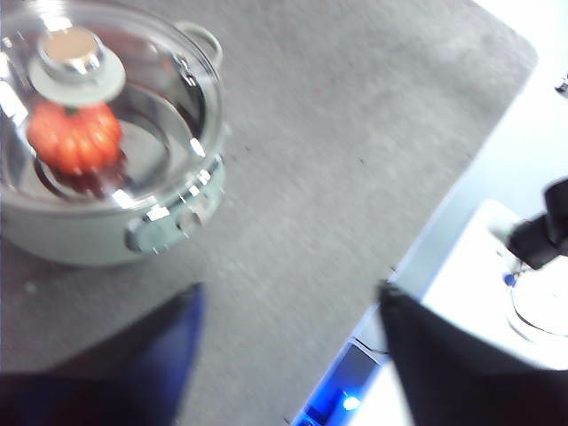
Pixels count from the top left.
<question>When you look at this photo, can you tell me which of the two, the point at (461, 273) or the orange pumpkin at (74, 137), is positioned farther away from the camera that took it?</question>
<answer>The point at (461, 273)</answer>
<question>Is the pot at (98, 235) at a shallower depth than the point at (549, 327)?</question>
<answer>Yep</answer>
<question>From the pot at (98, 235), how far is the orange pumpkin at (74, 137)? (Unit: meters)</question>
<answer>0.105 meters</answer>
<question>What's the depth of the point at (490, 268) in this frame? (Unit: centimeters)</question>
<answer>53.5 centimeters</answer>
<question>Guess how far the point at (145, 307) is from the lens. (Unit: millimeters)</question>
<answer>425 millimeters</answer>
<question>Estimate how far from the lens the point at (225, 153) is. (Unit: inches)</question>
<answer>20.7 inches</answer>
